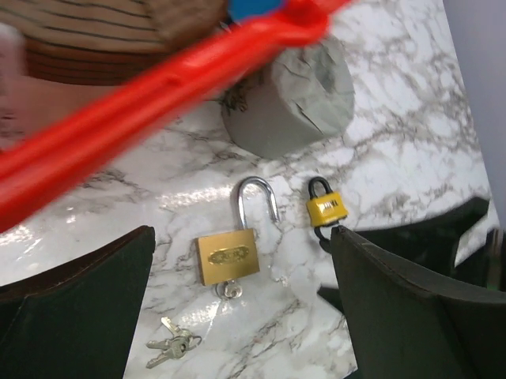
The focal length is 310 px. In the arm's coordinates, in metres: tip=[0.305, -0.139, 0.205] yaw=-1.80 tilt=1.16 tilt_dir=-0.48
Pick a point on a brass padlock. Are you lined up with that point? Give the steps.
Brass padlock: pixel (227, 254)
Spot straight below the gripper: (154, 248)
Error right in the picture ≈ 0.072 m
Error up in the picture ≈ -0.005 m
Picture right, in the arm's axes = (cos(yaw), sin(yaw)) = (cos(-1.80), sin(-1.80)) = (-0.227, -0.974)
Picture up, in the arm's axes = (-sin(yaw), cos(yaw)) = (0.974, -0.227)
Move = error right × picture right + error up × picture up = 0.072 × (-0.227, -0.974) + (-0.005) × (0.974, -0.227) = (-0.021, -0.069) m
New position = tip + move = (0.305, -0.139) + (-0.021, -0.069) = (0.284, -0.208) m
Length of the move = √((-0.021)² + (-0.069)²) = 0.072 m
Lined up (within 0.02 m)? 0.072 ≥ 0.02, so no
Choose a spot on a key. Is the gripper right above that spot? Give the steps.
Key: pixel (178, 347)
Spot straight below the gripper: (154, 248)
Error right in the picture ≈ 0.028 m
Error up in the picture ≈ -0.095 m
Picture right, in the arm's axes = (cos(yaw), sin(yaw)) = (cos(-1.80), sin(-1.80)) = (-0.227, -0.974)
Picture up, in the arm's axes = (-sin(yaw), cos(yaw)) = (0.974, -0.227)
Move = error right × picture right + error up × picture up = 0.028 × (-0.227, -0.974) + (-0.095) × (0.974, -0.227) = (-0.099, -0.006) m
New position = tip + move = (0.305, -0.139) + (-0.099, -0.006) = (0.206, -0.145) m
Length of the move = √((-0.099)² + (-0.006)²) = 0.099 m
Lined up (within 0.02 m)? 0.099 ≥ 0.02, so no
